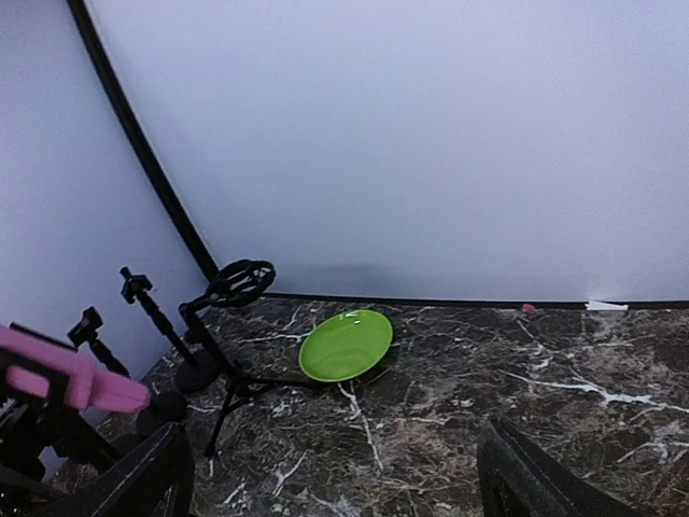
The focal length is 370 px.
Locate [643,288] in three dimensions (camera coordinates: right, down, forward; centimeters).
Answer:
(43.5, 4.0, 39.3)

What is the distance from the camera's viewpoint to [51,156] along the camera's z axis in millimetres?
594

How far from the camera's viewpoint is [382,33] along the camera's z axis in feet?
1.31

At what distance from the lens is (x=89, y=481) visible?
47.1cm

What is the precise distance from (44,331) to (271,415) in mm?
512

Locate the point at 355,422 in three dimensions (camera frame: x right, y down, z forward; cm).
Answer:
(2.7, 20.7, 43.7)

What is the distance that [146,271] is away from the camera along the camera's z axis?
2.593 feet

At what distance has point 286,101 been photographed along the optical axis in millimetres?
529

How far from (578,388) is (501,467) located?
36.4cm

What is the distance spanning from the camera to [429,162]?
47.8 cm

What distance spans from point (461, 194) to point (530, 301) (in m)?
0.20

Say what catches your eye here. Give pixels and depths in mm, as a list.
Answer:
- pink microphone [79,389]: 157 mm

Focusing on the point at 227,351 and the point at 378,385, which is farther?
the point at 227,351

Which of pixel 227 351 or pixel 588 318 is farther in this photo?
pixel 227 351

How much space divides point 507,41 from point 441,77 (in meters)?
0.09

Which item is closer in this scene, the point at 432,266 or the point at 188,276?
the point at 432,266

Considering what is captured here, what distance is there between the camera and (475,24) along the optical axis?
13.36 inches

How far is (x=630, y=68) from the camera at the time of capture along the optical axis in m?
0.27
